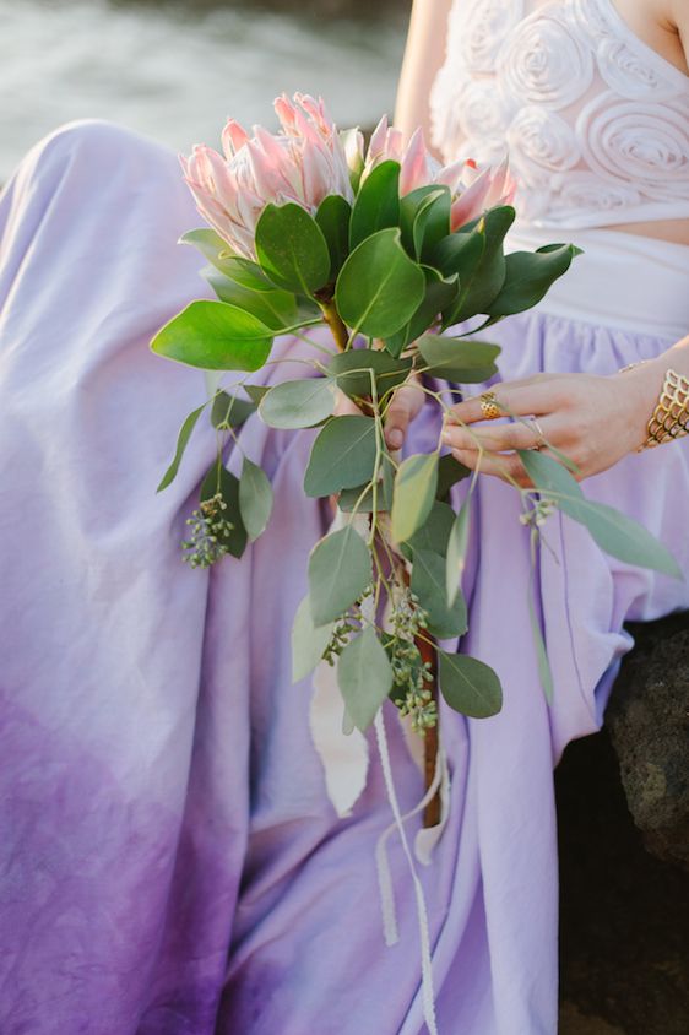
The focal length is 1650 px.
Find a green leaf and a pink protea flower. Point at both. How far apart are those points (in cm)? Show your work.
Green leaf: pixel (598, 518), depth ≈ 110.5 cm
Pink protea flower: pixel (267, 171), depth ≈ 120.3 cm
Offset in the image plane ≈ 33.8 cm
Depth offset = 120.3 − 110.5 = 9.8 cm
Straight-line distance = √(offset in the image plane² + depth offset²) = √(33.8² + 9.8²) = 35.2 cm
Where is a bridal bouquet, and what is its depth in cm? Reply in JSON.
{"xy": [368, 345], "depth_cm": 131.2}
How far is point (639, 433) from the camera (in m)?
1.401
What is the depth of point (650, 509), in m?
1.532
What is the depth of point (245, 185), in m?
1.213
